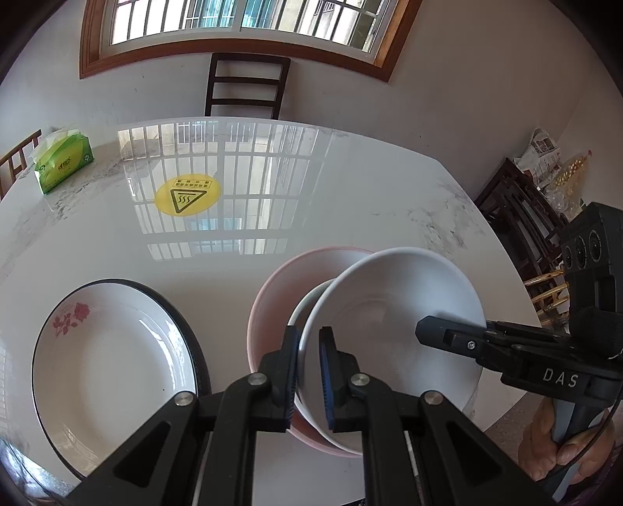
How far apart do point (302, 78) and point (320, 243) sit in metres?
0.980

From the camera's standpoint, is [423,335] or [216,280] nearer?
[423,335]

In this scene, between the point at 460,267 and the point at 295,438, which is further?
the point at 460,267

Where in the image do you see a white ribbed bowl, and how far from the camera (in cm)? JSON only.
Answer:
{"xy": [393, 326], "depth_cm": 15.0}

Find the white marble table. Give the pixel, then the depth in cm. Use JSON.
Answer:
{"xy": [311, 187], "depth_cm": 35.8}

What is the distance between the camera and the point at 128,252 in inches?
8.54

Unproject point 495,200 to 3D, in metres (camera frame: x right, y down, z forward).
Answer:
(1.640, -0.597, 1.538)

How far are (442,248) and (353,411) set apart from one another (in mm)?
370

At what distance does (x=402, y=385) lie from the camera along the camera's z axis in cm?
14.0

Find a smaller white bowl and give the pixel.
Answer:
[307,308]

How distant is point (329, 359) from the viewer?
89mm

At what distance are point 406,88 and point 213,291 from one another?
132.6 cm

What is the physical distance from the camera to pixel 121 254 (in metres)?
0.213

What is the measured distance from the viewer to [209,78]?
27.45 inches

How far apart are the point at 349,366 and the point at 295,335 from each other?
32mm

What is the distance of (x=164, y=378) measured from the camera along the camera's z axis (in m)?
0.150

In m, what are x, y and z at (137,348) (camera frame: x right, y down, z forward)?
(-0.141, 0.067, 0.154)

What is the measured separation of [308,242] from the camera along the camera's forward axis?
0.943 ft

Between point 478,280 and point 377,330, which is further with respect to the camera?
point 478,280

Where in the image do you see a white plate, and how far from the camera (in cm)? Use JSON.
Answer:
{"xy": [113, 369], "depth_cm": 13.8}

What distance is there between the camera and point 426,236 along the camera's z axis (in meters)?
0.362

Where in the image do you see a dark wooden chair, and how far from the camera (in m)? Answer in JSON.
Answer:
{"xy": [245, 80], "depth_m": 0.762}

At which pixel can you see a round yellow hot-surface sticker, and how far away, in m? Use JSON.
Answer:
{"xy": [187, 196], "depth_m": 0.286}
